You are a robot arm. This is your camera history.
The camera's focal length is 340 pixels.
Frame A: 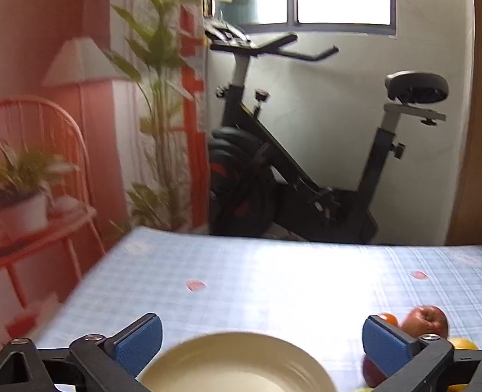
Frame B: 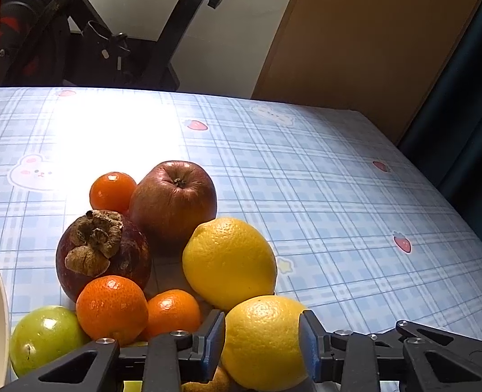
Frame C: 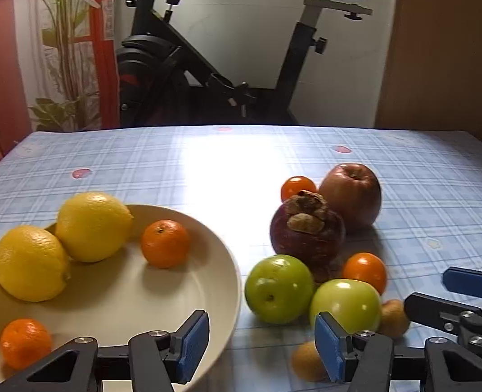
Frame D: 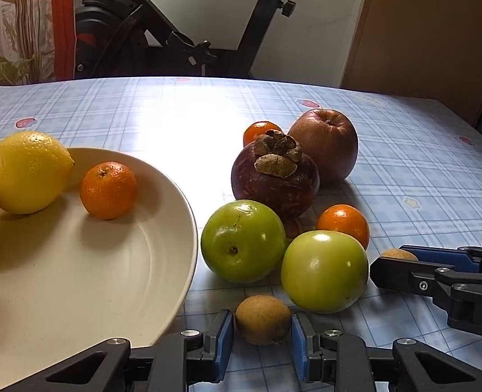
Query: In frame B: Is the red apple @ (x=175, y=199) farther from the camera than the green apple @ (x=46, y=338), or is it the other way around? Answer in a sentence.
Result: Ranking the red apple @ (x=175, y=199) and the green apple @ (x=46, y=338) by depth, the farther comes out as the red apple.
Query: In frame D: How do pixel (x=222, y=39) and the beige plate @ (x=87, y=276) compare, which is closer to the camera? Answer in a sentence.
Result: Checking pixel (x=222, y=39) against the beige plate @ (x=87, y=276), the one with less depth is the beige plate @ (x=87, y=276).
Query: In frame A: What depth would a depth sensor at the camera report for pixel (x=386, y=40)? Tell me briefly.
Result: In camera coordinates, pixel (x=386, y=40) has a depth of 1115 millimeters.
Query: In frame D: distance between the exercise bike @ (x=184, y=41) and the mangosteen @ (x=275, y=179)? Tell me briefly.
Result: The exercise bike @ (x=184, y=41) and the mangosteen @ (x=275, y=179) are 772 millimeters apart.
